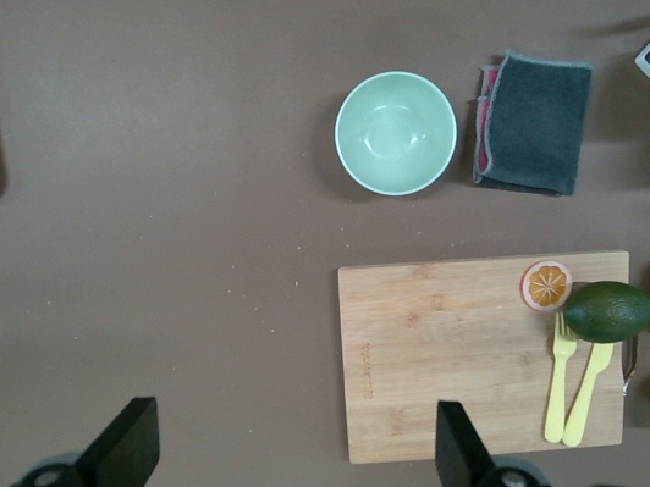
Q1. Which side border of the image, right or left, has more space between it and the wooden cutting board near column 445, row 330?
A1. Left.

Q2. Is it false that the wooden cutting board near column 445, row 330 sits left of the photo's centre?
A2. Yes.

